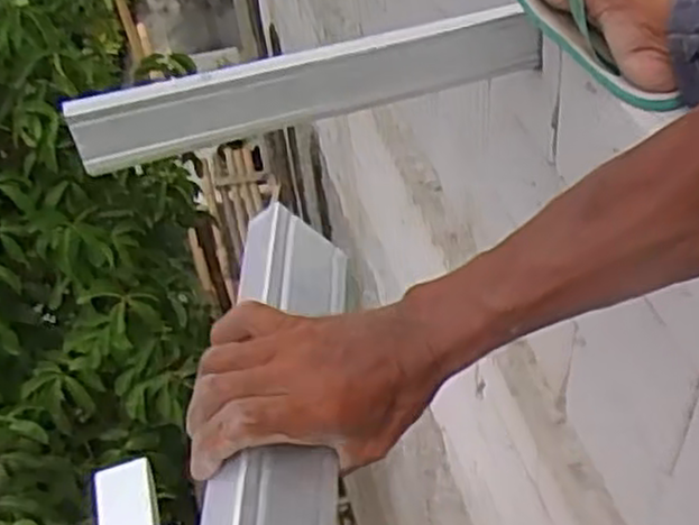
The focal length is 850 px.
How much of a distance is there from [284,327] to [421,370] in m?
0.09

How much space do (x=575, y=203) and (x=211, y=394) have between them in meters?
0.23

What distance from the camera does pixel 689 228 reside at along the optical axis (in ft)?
1.33

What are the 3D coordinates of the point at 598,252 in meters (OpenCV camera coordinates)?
(0.130, -0.005, 0.429)

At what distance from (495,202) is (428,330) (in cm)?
85.0

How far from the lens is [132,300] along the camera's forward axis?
9.490ft

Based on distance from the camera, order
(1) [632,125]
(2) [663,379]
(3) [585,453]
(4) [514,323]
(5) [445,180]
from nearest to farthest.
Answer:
(4) [514,323], (1) [632,125], (2) [663,379], (3) [585,453], (5) [445,180]

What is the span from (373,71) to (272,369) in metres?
0.58

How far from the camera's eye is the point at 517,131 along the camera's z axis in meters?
1.17

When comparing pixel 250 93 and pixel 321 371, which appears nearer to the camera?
pixel 321 371

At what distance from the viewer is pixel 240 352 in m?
0.49

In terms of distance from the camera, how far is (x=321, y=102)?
3.290 feet

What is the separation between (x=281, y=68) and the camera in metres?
0.97

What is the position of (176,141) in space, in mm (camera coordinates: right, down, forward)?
(-194, -137, 986)

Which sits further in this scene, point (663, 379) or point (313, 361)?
point (663, 379)

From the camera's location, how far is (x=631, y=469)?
1.07 m

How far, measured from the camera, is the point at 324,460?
509 mm

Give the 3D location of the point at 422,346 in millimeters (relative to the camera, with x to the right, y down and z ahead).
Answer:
(43, 49, 493)

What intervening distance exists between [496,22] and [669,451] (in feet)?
1.81

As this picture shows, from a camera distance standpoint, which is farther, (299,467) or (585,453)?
(585,453)

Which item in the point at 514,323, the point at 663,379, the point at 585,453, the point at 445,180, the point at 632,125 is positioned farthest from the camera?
the point at 445,180

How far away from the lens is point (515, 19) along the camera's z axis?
1.00 meters

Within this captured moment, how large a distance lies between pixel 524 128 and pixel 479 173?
0.21m
